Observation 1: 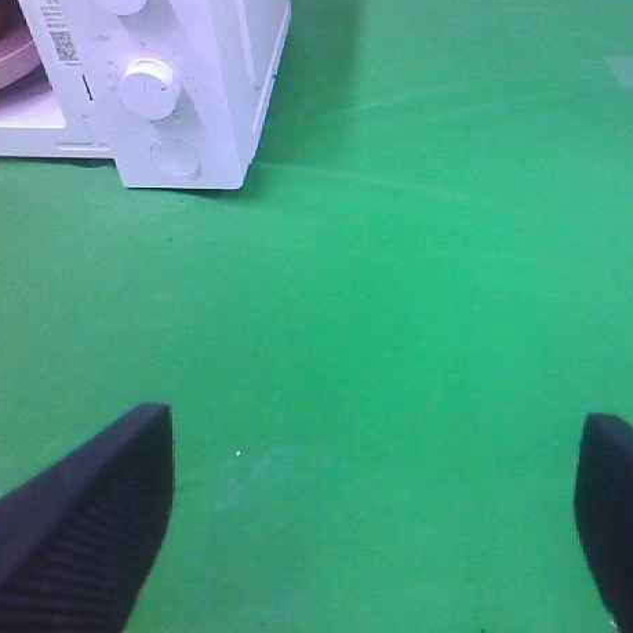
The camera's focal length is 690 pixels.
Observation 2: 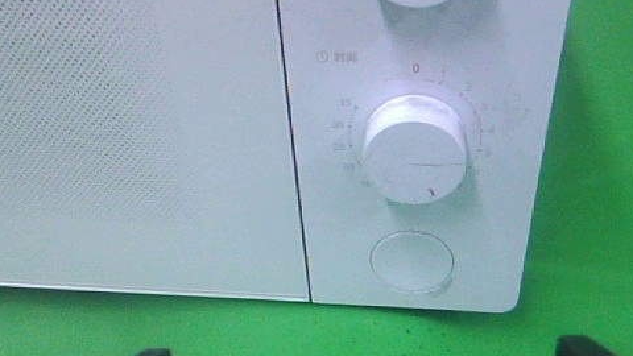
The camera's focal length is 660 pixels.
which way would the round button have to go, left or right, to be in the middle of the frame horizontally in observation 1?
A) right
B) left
A
